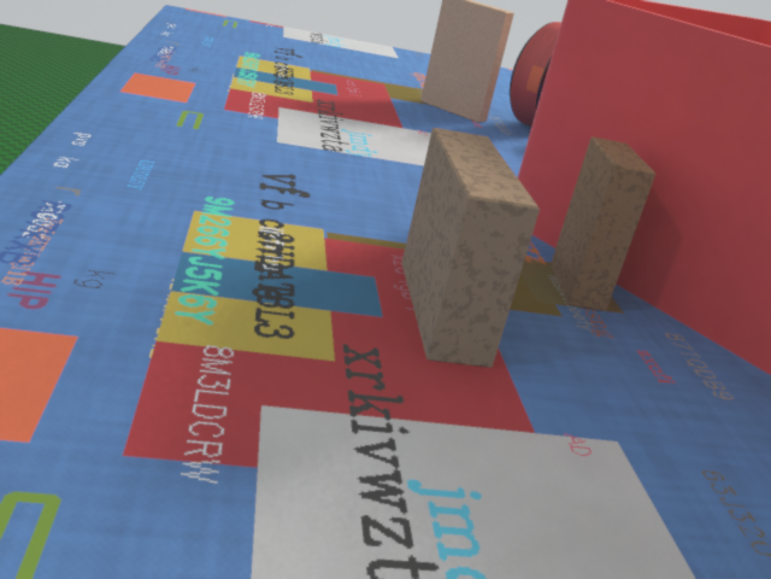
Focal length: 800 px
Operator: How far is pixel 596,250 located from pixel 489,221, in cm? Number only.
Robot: 9.8
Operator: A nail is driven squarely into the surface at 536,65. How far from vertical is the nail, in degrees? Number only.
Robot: 74
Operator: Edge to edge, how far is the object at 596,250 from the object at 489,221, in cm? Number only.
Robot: 5.0
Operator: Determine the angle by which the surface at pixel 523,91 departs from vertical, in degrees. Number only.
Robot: 13
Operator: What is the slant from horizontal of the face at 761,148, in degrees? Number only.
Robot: 90
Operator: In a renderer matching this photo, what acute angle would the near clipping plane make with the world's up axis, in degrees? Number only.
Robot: 26
